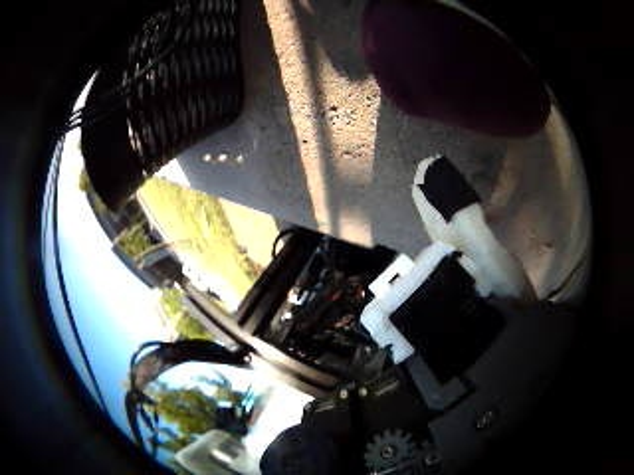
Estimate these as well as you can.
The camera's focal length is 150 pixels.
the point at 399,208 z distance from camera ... 12.5 centimetres
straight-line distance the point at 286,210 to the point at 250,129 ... 10.6 centimetres
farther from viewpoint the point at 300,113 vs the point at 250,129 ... the point at 250,129
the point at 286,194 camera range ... 17.4 centimetres
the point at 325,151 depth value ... 11.7 centimetres
